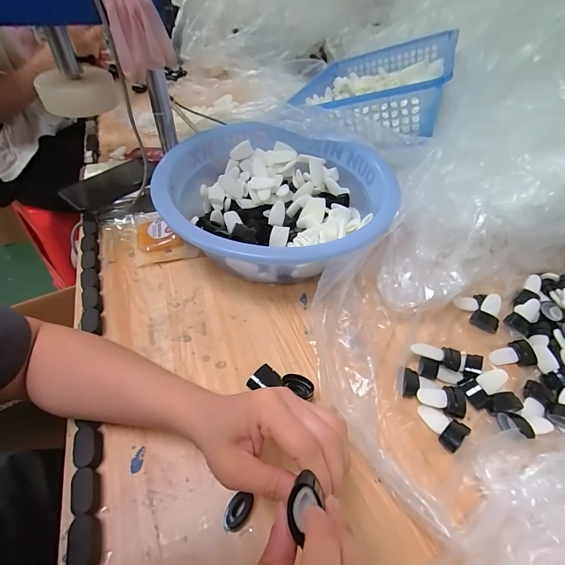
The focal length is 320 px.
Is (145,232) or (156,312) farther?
(145,232)

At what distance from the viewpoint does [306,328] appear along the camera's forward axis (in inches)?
16.64

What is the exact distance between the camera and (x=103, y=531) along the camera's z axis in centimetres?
27.7

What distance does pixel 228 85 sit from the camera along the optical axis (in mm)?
881

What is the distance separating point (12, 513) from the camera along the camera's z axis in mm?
342

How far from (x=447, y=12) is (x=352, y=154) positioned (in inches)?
22.73

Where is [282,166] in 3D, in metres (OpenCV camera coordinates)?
(0.000, -0.213, 0.586)

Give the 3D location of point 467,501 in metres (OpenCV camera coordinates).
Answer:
(0.162, 0.192, 0.282)

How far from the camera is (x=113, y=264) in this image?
48.9 centimetres

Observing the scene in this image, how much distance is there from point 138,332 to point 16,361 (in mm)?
139

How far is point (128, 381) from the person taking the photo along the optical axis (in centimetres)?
28.1

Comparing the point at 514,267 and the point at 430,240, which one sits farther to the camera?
the point at 514,267

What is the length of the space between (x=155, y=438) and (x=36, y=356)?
13.8cm

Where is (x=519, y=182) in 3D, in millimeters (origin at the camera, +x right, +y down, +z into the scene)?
(365, -153, 494)

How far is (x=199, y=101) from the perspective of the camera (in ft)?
2.89

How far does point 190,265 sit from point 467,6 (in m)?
0.91

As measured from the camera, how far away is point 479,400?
1.183 feet

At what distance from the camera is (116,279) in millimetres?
469

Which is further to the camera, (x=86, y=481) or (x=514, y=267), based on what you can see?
(x=514, y=267)

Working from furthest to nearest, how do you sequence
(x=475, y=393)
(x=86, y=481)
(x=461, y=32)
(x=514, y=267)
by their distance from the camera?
(x=461, y=32) > (x=514, y=267) > (x=475, y=393) > (x=86, y=481)

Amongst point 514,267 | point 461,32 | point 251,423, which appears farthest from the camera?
point 461,32

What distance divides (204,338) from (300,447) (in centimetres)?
24.1

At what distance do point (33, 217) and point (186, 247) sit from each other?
682 mm
